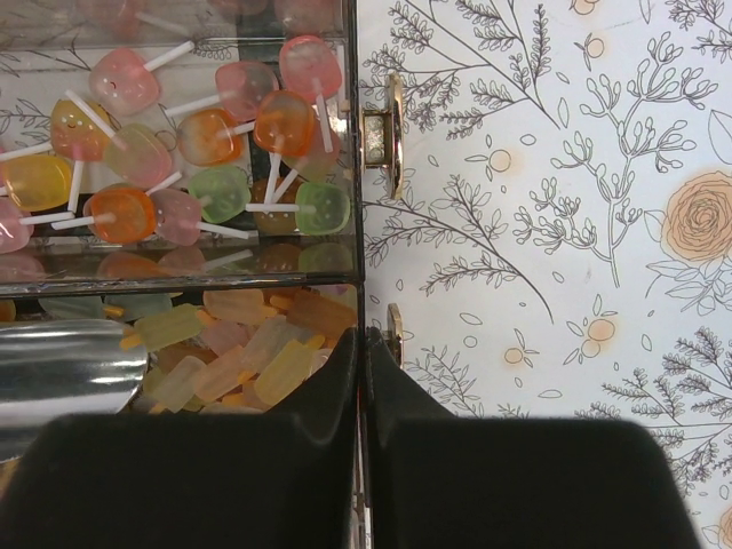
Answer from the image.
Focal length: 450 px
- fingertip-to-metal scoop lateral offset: Left 4 inches
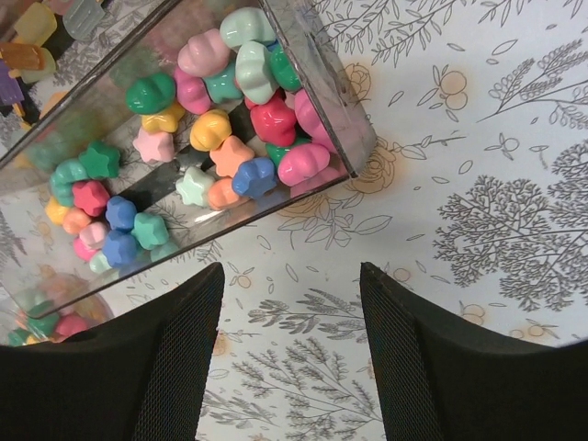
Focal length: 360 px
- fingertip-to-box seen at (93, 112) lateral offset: Left 4 inches
